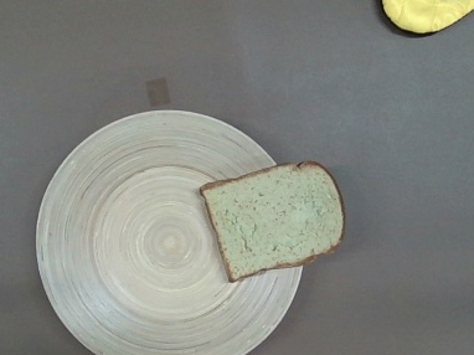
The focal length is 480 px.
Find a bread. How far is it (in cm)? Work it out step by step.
Location: (277, 217)
Edge pixels: (216, 234), (342, 201)
Size in pixels = √((342 - 216)² + (234 - 201)²) = 130 px
Actual size ≈ 14.0 cm
Distance from the camera = focal length · actual size / size in pixels = 480 · 14.0 / 130 = 51.7 cm
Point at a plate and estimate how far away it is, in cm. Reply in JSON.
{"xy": [130, 267], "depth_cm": 57.3}
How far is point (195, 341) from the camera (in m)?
0.57
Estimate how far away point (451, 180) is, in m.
0.56
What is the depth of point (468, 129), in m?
0.55
